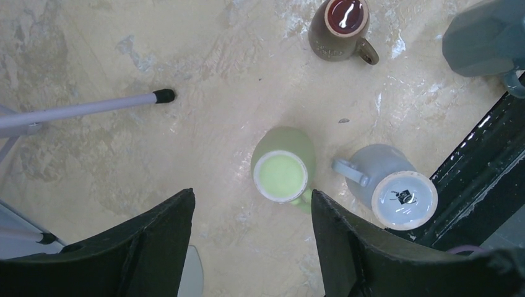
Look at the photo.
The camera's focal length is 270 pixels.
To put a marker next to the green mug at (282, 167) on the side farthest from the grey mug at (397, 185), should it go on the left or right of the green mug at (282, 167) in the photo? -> left
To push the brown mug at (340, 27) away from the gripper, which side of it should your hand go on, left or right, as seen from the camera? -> left
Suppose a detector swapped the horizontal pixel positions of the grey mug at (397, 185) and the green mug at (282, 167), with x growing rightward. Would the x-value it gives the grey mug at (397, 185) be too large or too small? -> too small
